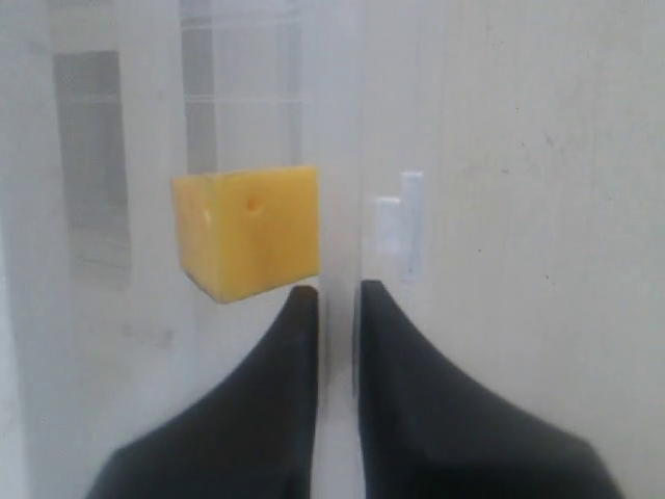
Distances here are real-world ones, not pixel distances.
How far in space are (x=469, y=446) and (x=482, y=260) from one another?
0.868 feet

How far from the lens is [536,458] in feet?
0.187

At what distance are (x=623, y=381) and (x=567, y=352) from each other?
3.1 cm

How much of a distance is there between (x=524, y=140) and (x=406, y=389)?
0.815ft

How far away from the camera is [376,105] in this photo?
0.328 m

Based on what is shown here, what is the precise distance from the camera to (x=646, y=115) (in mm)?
268

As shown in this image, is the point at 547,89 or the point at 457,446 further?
the point at 547,89

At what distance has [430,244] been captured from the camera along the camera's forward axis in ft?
1.068

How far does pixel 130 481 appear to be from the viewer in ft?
0.169

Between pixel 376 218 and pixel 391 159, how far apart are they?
0.130ft

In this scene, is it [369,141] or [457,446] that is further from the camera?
[369,141]

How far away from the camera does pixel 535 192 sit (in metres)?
0.296

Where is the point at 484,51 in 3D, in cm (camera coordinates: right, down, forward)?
(8.9, -10.1, 29.7)

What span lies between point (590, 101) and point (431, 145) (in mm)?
88

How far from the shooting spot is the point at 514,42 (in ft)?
0.951

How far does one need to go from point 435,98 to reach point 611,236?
126mm

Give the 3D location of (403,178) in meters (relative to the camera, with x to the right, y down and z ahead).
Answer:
(0.047, -0.031, 0.327)

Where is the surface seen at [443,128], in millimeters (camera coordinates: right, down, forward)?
(69, -60, 313)

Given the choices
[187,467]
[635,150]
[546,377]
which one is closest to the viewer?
[187,467]

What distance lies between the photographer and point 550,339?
303 millimetres

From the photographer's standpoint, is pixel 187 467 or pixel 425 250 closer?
pixel 187 467

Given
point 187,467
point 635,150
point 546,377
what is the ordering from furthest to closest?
point 546,377 → point 635,150 → point 187,467

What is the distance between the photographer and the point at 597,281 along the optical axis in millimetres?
288
